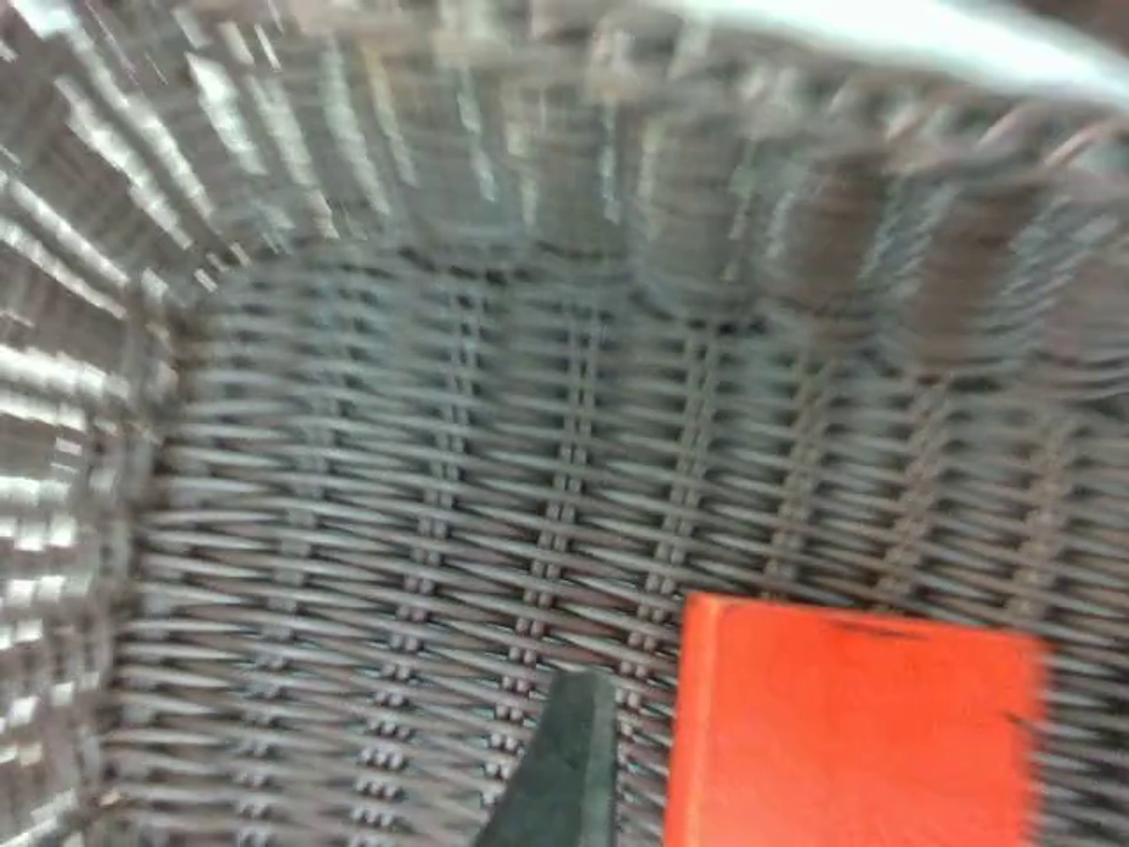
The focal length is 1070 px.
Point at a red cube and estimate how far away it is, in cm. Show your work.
Pixel: (854, 724)
Edge pixels: (677, 720), (1032, 754)
Size in pixels = sqrt((1032 - 677)^2 + (754 - 720)^2) = 357 px
Real size: about 4.9 cm
Distance = focal length * real size / size in pixels = 1070 * 4.9 / 357 = 14.7 cm
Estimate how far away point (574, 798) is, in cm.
8.7
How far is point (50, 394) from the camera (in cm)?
18.9
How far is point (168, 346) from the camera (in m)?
0.204
